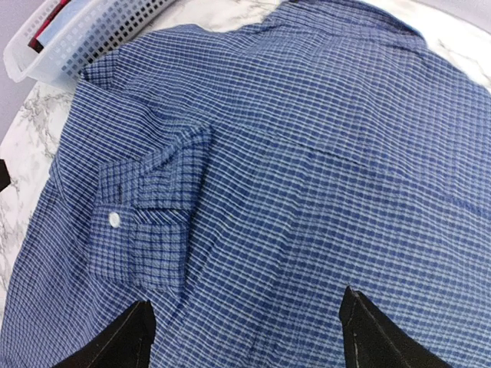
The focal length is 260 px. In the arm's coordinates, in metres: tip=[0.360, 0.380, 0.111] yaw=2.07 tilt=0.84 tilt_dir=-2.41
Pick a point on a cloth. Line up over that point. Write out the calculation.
Cloth: pixel (246, 172)
Going straight down, the gripper lands at: (272, 297)
Offset right in the image ≈ -0.018 m
Offset up in the image ≈ 0.099 m
Image right, in the arm's axes = (cos(yaw), sin(yaw)) = (cos(2.07), sin(2.07)) = (-0.479, 0.878)
Image up, in the arm's axes = (-sin(yaw), cos(yaw)) = (-0.878, -0.479)
Move = offset right × image right + offset up × image up = -0.018 × (-0.479, 0.878) + 0.099 × (-0.878, -0.479) = (-0.078, -0.063) m
Goal = tip + move = (0.360, 0.380) + (-0.078, -0.063) = (0.282, 0.317) m
Distance to move = √((-0.078)² + (-0.063)²) = 0.100 m
Already lined up (within 0.02 m)? 0.100 ≥ 0.02, so no
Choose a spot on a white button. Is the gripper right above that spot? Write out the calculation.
White button: pixel (115, 220)
Going straight down, the gripper lands at: (272, 297)
Offset right in the image ≈ -0.132 m
Offset up in the image ≈ 0.061 m
Image right, in the arm's axes = (cos(yaw), sin(yaw)) = (cos(2.07), sin(2.07)) = (-0.479, 0.878)
Image up, in the arm's axes = (-sin(yaw), cos(yaw)) = (-0.878, -0.479)
Move = offset right × image right + offset up × image up = -0.132 × (-0.479, 0.878) + 0.061 × (-0.878, -0.479) = (0.010, -0.145) m
Goal = tip + move = (0.360, 0.380) + (0.010, -0.145) = (0.370, 0.235) m
Distance to move = √(0.010² + (-0.145)²) = 0.145 m
Lined up (within 0.02 m)? 0.145 ≥ 0.02, so no
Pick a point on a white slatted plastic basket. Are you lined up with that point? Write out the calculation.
White slatted plastic basket: pixel (106, 23)
Going straight down, the gripper lands at: (272, 297)
Offset right in the image ≈ -0.185 m
Offset up in the image ≈ 0.308 m
Image right, in the arm's axes = (cos(yaw), sin(yaw)) = (cos(2.07), sin(2.07)) = (-0.479, 0.878)
Image up, in the arm's axes = (-sin(yaw), cos(yaw)) = (-0.878, -0.479)
Move = offset right × image right + offset up × image up = -0.185 × (-0.479, 0.878) + 0.308 × (-0.878, -0.479) = (-0.182, -0.310) m
Goal = tip + move = (0.360, 0.380) + (-0.182, -0.310) = (0.178, 0.070) m
Distance to move = √((-0.182)² + (-0.310)²) = 0.359 m
Lined up (within 0.02 m)? 0.359 ≥ 0.02, so no
